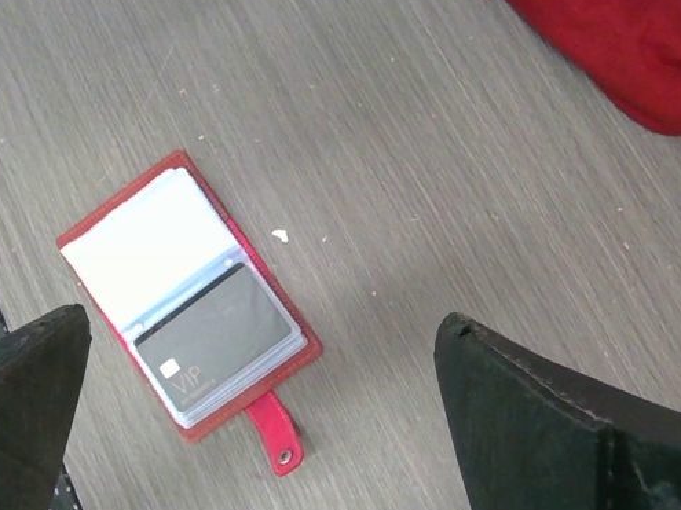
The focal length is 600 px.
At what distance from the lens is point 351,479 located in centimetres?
35.9

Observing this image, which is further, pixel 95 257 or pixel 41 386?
pixel 95 257

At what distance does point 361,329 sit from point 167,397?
126 millimetres

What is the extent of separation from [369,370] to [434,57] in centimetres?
19.9

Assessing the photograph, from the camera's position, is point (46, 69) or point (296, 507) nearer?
point (296, 507)

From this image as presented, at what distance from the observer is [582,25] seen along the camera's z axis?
35.5cm

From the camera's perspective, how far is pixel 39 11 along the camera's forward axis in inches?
15.28

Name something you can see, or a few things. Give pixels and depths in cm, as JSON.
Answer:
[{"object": "dark card", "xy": [215, 334], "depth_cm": 35.5}]

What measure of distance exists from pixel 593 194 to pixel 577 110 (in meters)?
0.052

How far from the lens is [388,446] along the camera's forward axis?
1.184ft

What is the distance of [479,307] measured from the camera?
368mm

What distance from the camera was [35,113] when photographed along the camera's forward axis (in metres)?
0.382

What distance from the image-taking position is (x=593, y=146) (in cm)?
37.6

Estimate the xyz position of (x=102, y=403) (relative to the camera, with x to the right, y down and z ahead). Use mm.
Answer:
(-152, 95, 366)

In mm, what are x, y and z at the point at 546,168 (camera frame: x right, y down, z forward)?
(123, -52, 375)

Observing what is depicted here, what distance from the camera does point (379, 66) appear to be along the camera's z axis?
15.02 inches

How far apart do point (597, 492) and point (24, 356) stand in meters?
0.097

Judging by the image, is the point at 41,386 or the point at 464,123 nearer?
the point at 41,386
